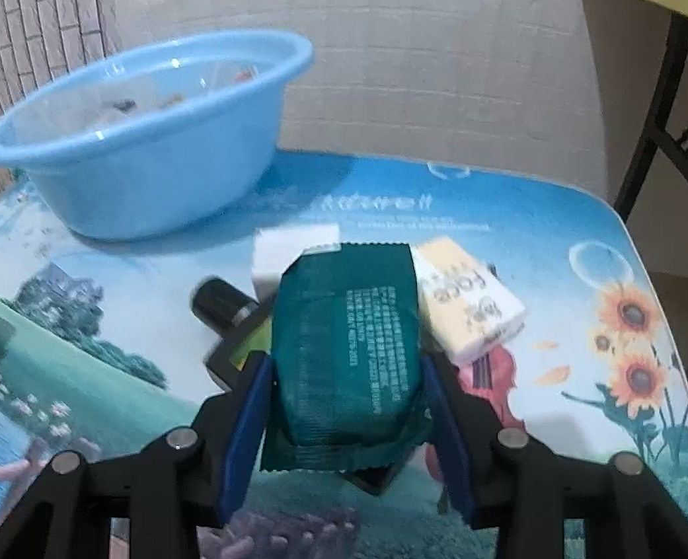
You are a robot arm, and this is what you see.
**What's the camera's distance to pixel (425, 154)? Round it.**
77 cm

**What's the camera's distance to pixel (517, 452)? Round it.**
7 cm

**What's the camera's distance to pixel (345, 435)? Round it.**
11 cm

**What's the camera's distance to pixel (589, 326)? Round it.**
19 cm

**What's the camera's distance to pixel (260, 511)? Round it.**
13 cm

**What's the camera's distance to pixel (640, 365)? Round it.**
17 cm

